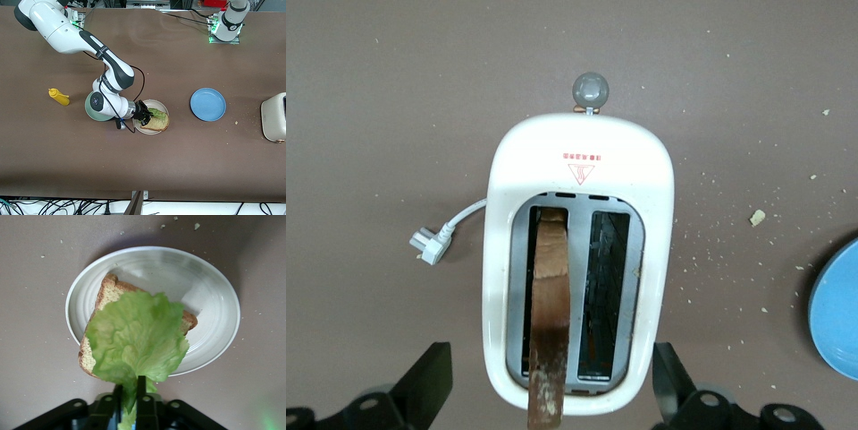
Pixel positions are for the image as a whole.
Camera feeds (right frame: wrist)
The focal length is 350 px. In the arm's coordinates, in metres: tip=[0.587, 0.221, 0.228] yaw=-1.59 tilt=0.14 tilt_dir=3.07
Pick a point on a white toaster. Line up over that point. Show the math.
White toaster: at (581, 169)
Going straight down, the gripper lands at: (553, 349)
Offset right in the picture ≈ 0.017 m
Offset up in the picture ≈ 0.077 m
Picture right, in the arm's axes = (cos(yaw), sin(yaw)) = (cos(-1.59), sin(-1.59)) = (-0.019, -1.000)
Picture up, in the arm's axes = (-sin(yaw), cos(yaw)) = (1.000, -0.019)
Move = offset right × picture right + offset up × picture up = 0.017 × (-0.019, -1.000) + 0.077 × (1.000, -0.019) = (0.077, -0.018) m
New position = tip + move = (0.587, 0.221) + (0.077, -0.018) = (0.664, 0.203) m
Length of the move = √(0.077² + (-0.018)²) = 0.079 m
Already lined up (within 0.02 m)? 0.079 ≥ 0.02, so no
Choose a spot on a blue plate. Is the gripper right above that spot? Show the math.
Blue plate: at (838, 313)
Going straight down, the gripper lands at: (553, 349)
Offset right in the picture ≈ 0.323 m
Offset up in the picture ≈ -0.116 m (measured parallel to the ground, though from here the point appears above the landing spot)
Picture right, in the arm's axes = (cos(yaw), sin(yaw)) = (cos(-1.59), sin(-1.59)) = (-0.019, -1.000)
Picture up, in the arm's axes = (-sin(yaw), cos(yaw)) = (1.000, -0.019)
Move = offset right × picture right + offset up × picture up = 0.323 × (-0.019, -1.000) + (-0.116) × (1.000, -0.019) = (-0.122, -0.321) m
New position = tip + move = (0.587, 0.221) + (-0.122, -0.321) = (0.465, -0.100) m
Length of the move = √((-0.122)² + (-0.321)²) = 0.343 m
Lined up (within 0.02 m)? 0.343 ≥ 0.02, so no
